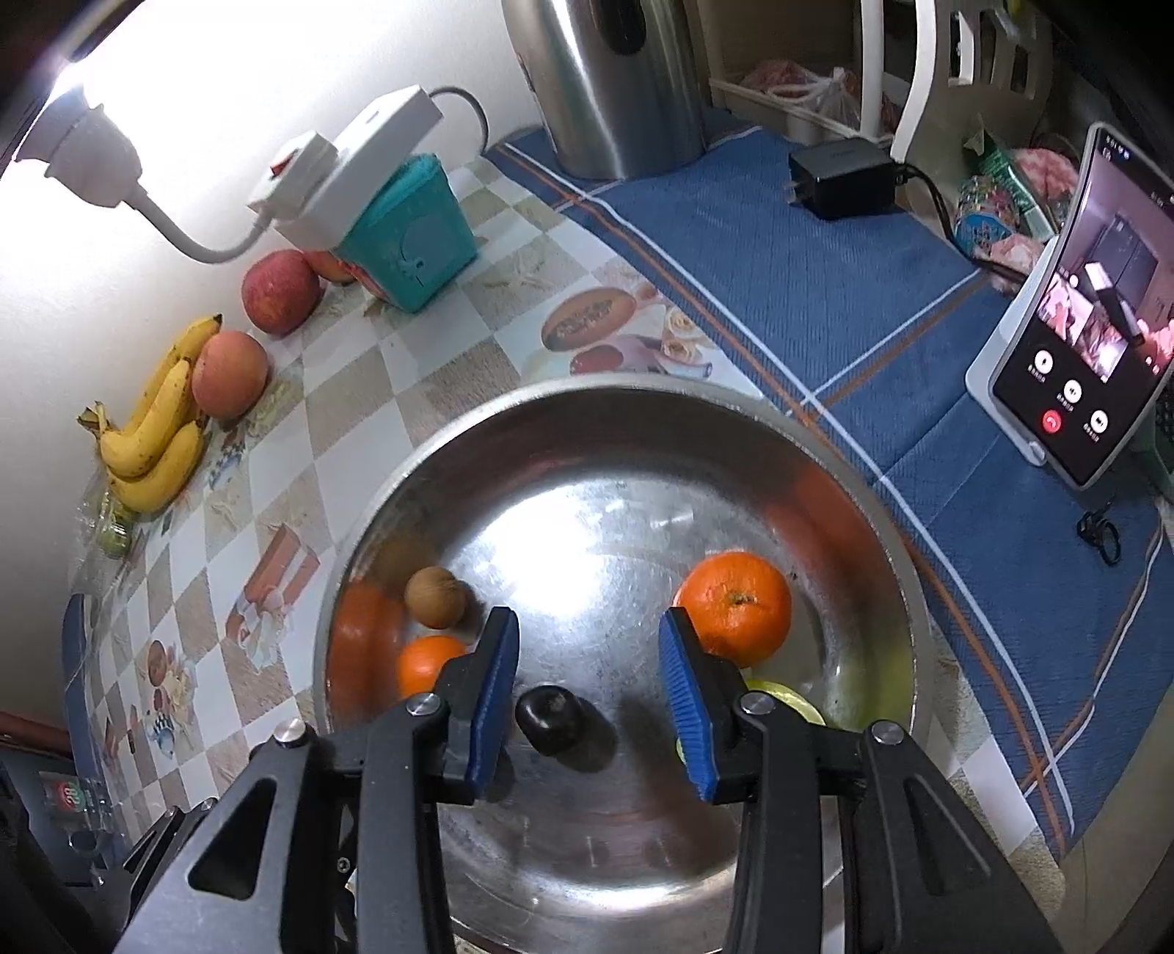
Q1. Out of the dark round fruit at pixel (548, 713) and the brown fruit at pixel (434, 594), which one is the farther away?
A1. brown fruit

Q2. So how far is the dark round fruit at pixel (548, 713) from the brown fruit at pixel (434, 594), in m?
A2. 0.065

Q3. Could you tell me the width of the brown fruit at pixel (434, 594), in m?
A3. 0.026

